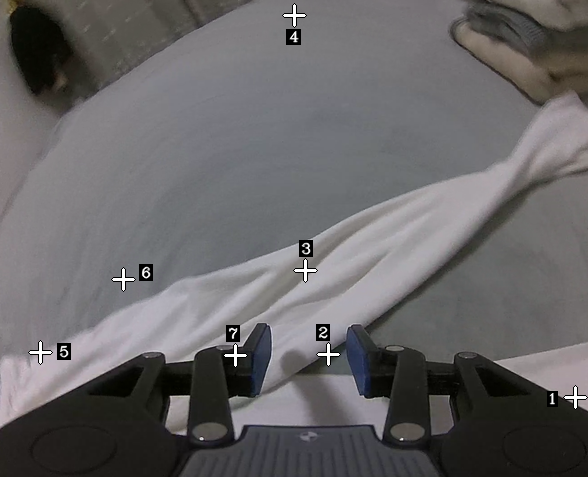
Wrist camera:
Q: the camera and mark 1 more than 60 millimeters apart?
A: Yes.
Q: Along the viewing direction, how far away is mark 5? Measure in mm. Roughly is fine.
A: 304 millimeters.
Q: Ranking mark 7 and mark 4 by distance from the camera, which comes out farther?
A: Mark 4.
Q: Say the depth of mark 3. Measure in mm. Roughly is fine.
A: 189 millimeters.
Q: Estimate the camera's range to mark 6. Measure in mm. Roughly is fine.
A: 303 millimeters.
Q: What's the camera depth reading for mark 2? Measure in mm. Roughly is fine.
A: 171 millimeters.
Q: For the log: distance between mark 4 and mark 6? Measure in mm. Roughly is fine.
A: 685 millimeters.
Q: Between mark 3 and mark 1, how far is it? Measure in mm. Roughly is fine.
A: 161 millimeters.
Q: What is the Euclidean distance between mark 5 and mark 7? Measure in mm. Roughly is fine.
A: 371 millimeters.
